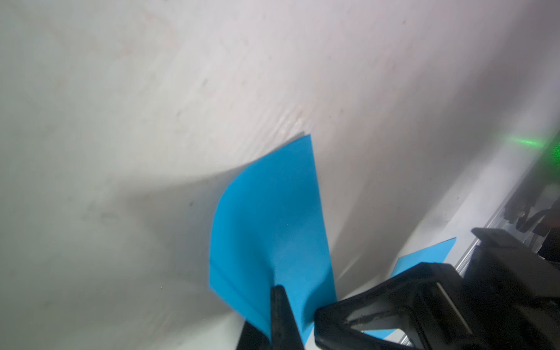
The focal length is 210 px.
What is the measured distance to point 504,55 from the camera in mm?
120

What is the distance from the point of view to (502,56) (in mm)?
119

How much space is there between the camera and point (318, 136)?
0.244 ft

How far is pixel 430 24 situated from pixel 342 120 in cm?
4.9

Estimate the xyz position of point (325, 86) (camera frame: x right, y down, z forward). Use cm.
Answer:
(1.4, -2.6, 6.7)

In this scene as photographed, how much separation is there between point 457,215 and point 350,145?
0.622 feet

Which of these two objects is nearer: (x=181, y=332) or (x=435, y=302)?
(x=181, y=332)

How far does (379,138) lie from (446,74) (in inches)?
1.74

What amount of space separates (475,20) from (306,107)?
91mm

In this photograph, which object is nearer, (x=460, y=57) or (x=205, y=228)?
(x=205, y=228)

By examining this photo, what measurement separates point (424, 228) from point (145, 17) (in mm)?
207

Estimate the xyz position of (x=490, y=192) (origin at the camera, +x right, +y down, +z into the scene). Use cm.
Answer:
(22.5, 1.8, 23.3)

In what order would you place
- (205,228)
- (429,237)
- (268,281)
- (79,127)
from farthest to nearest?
(429,237)
(268,281)
(205,228)
(79,127)

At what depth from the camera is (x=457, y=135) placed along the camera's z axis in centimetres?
13.1

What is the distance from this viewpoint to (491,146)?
17.2 cm

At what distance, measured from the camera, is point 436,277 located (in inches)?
5.49

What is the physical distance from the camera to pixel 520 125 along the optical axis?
0.188 metres

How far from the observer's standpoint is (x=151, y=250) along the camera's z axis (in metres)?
0.057

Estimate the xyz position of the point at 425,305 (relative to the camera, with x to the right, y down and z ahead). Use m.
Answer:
(0.094, 0.079, 0.140)

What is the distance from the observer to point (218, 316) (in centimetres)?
8.2

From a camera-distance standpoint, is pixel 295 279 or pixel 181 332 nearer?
pixel 181 332

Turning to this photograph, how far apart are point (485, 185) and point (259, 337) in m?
0.255

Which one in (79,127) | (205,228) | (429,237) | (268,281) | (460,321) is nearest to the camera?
(79,127)
